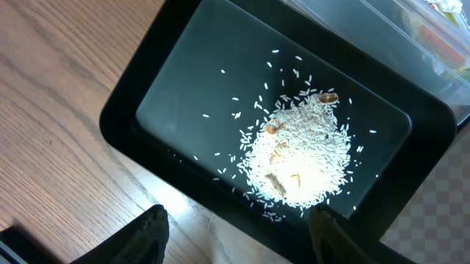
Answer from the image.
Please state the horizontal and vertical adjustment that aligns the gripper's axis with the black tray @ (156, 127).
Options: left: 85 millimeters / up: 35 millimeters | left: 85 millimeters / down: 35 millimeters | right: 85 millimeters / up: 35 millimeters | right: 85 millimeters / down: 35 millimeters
left: 85 millimeters / down: 35 millimeters
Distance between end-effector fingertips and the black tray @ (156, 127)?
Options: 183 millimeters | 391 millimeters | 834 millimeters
183 millimeters
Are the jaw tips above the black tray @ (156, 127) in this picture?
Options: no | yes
no
